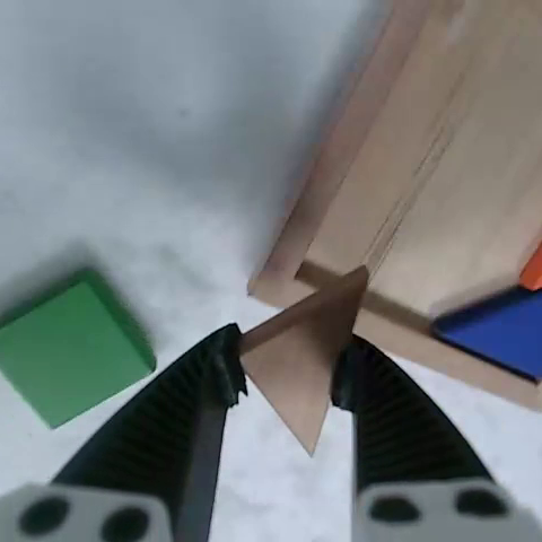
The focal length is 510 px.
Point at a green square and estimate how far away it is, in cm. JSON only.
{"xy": [70, 349], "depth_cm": 13.8}
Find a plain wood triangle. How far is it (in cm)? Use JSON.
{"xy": [290, 352], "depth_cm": 11.6}
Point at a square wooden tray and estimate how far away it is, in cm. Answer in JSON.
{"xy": [481, 107], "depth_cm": 14.6}
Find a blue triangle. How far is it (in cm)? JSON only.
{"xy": [522, 328], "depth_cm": 17.5}
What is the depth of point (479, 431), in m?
0.196
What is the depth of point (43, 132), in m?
0.123
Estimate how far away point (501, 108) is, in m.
0.148
